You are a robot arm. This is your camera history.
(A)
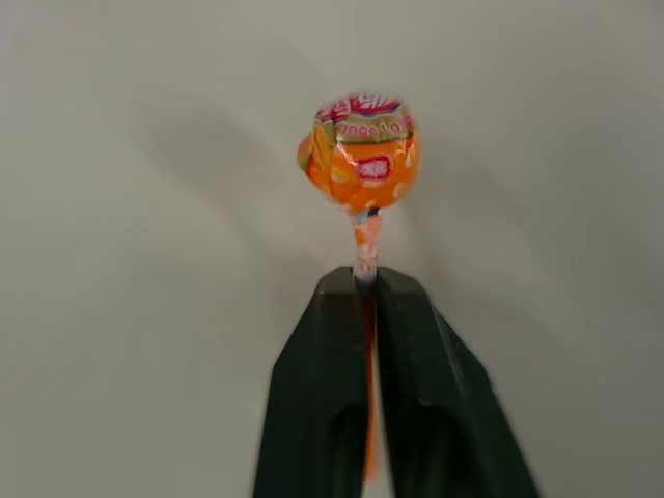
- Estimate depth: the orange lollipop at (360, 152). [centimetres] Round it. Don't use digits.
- Nine centimetres.
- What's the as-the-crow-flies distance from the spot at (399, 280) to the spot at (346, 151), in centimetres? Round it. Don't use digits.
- Three centimetres.
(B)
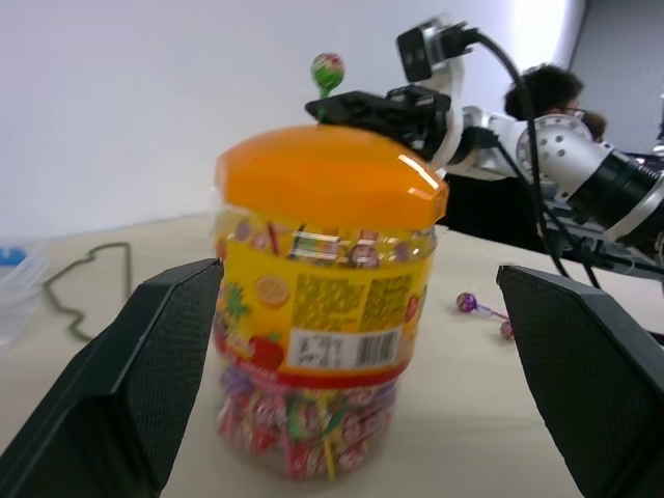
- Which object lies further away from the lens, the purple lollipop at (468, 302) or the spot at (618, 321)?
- The purple lollipop at (468, 302).
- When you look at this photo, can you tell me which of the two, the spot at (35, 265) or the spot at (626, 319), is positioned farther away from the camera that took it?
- The spot at (35, 265).
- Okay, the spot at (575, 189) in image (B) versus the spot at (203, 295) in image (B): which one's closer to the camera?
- The spot at (203, 295) in image (B).
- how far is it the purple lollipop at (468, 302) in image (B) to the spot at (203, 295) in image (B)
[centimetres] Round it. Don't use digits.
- Forty-six centimetres.
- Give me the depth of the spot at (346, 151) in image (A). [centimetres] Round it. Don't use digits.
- Nine centimetres.
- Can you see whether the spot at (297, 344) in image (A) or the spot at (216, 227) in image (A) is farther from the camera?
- The spot at (216, 227) in image (A).
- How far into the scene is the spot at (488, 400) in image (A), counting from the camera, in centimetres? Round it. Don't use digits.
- Six centimetres.
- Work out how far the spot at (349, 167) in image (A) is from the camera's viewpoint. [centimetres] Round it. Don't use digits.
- Nine centimetres.
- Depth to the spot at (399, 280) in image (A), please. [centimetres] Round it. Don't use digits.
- Nine centimetres.
